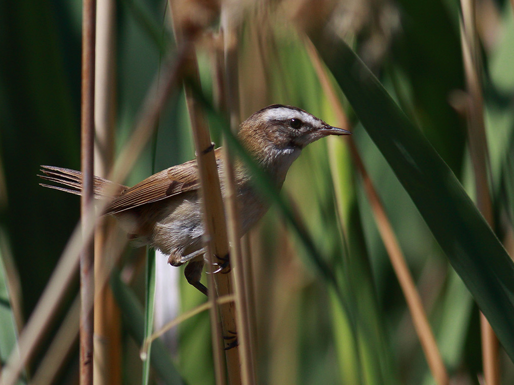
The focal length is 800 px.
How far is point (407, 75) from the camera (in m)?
0.311
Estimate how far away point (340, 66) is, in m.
0.215
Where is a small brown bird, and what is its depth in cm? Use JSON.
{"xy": [180, 184], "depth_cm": 32.3}
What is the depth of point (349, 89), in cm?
21.5
